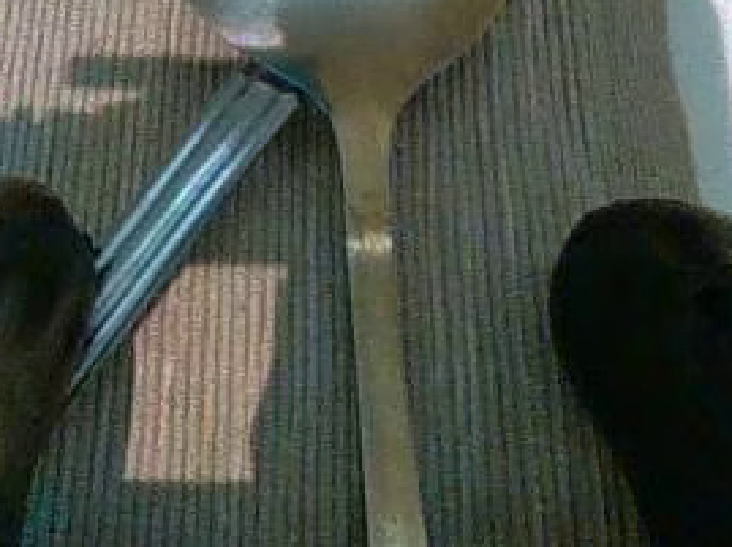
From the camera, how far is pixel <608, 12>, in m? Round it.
0.12 metres
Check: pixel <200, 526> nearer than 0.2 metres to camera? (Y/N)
Y
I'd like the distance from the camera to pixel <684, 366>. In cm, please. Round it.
9 centimetres
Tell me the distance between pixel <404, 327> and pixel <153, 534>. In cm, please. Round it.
3 centimetres
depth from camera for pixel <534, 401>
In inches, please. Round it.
4 inches
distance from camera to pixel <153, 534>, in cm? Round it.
10 centimetres
